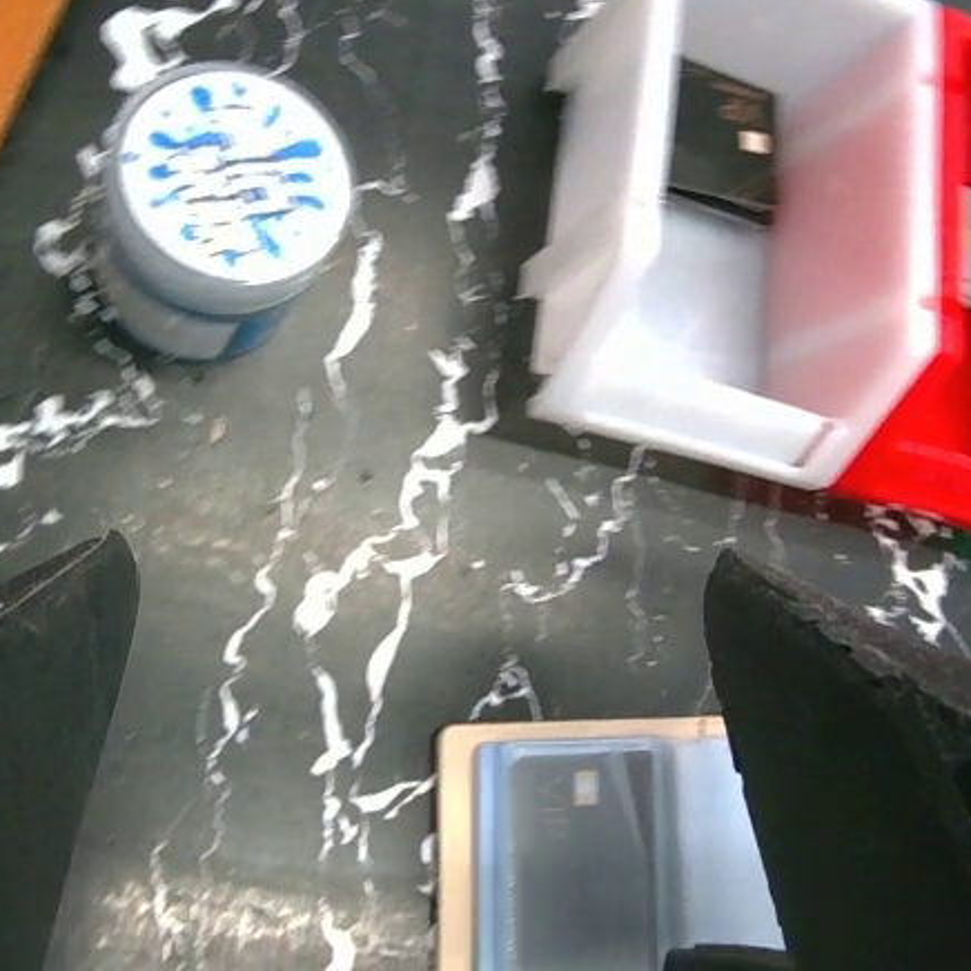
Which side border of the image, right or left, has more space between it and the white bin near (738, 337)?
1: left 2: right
1
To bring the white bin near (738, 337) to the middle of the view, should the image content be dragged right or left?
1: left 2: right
1
